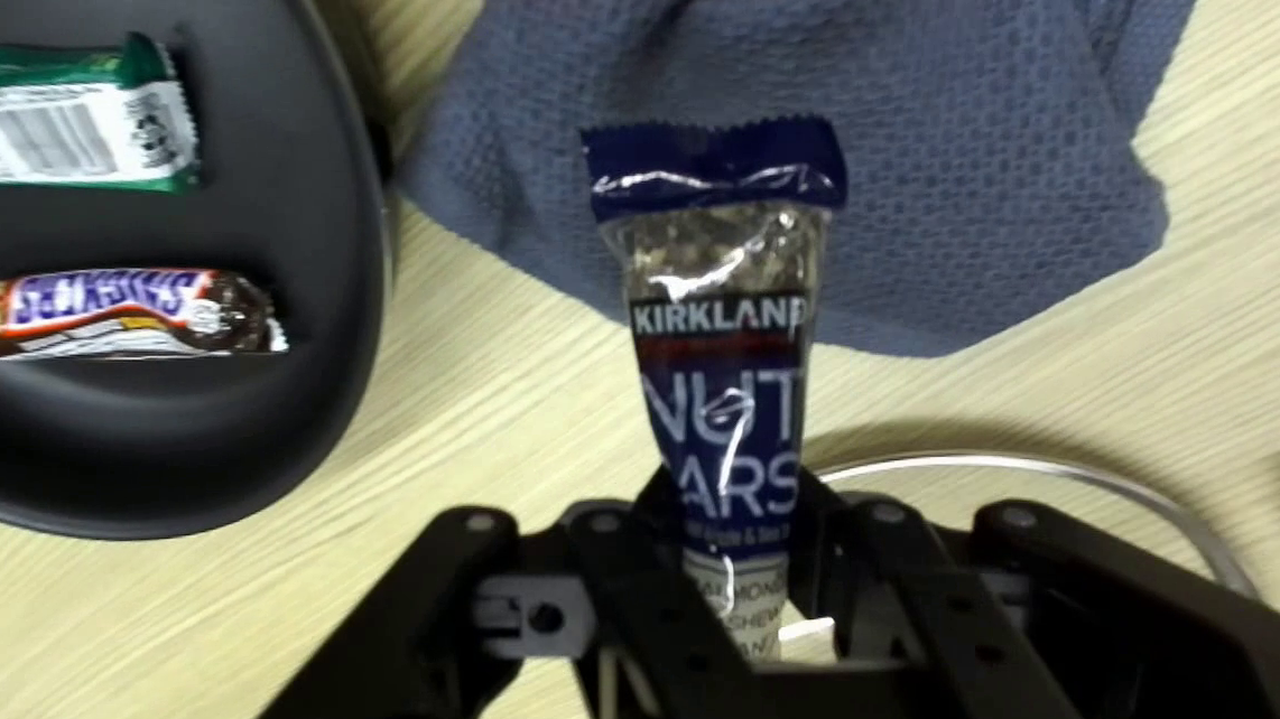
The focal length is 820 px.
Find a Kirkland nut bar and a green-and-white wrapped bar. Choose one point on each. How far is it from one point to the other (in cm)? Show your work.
Kirkland nut bar: pixel (719, 391), depth ≈ 12.6 cm
Green-and-white wrapped bar: pixel (35, 124), depth ≈ 26.3 cm
Difference across the image ≈ 21.3 cm
Depth difference = 26.3 − 12.6 = 13.7 cm
Straight-line distance = √(difference across the image² + depth difference²) = √(21.3² + 13.7²) = 25.3 cm
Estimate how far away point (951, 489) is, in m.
0.336
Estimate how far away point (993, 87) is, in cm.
22.0
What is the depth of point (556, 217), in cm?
24.9
